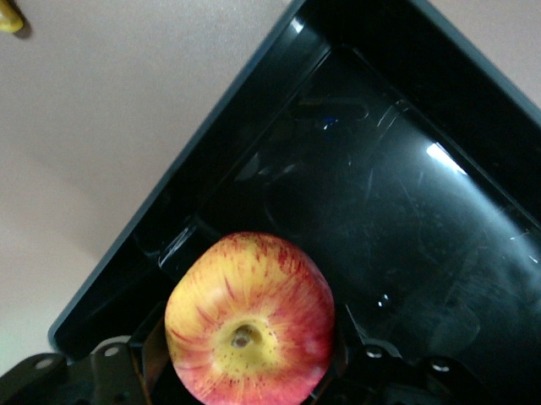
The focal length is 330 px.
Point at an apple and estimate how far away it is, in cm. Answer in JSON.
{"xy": [250, 310], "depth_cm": 12.5}
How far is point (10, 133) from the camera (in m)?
0.267
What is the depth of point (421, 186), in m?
0.217
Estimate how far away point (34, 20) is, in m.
0.237
